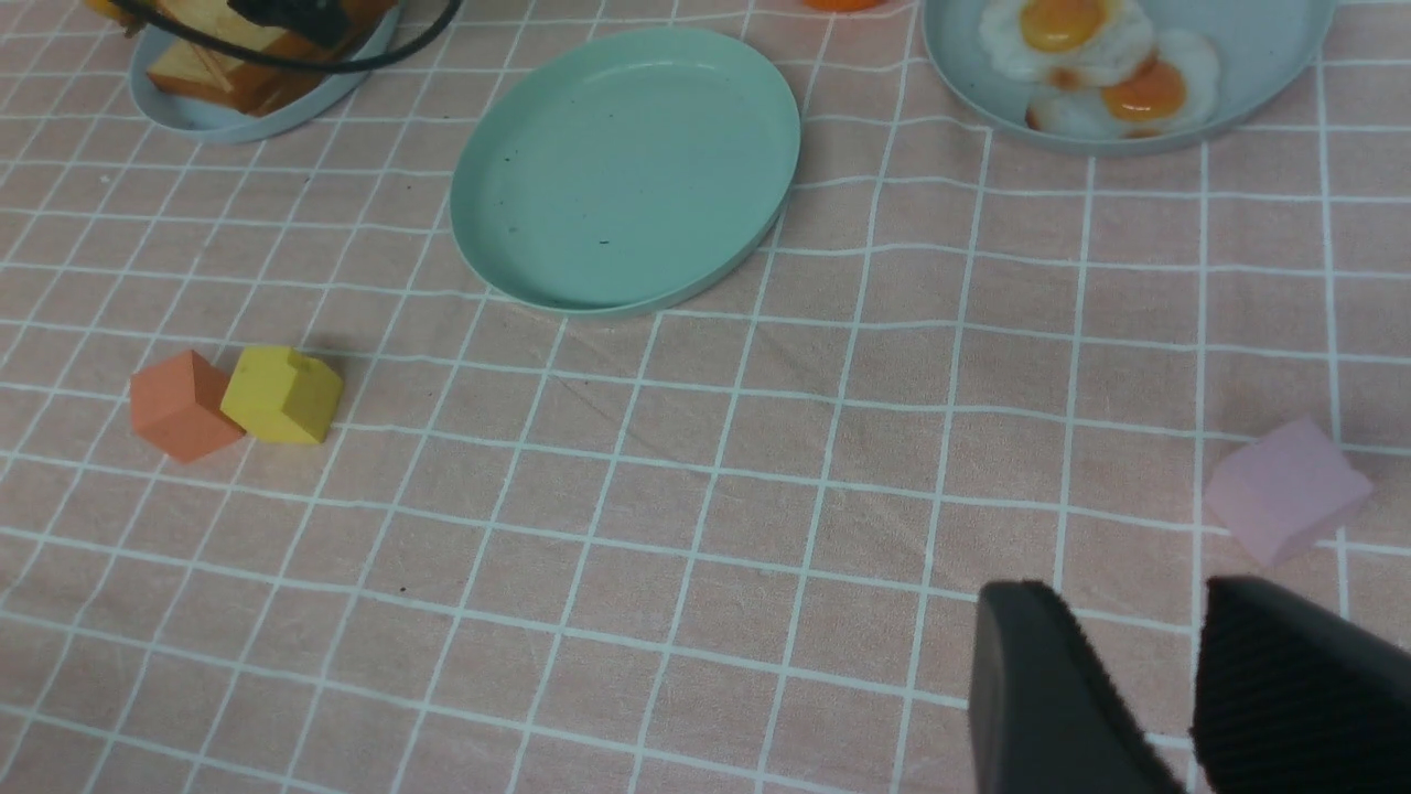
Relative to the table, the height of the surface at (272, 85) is 22mm.
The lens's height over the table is 381mm.
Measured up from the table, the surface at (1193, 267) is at 0mm.
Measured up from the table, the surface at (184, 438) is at 17mm.
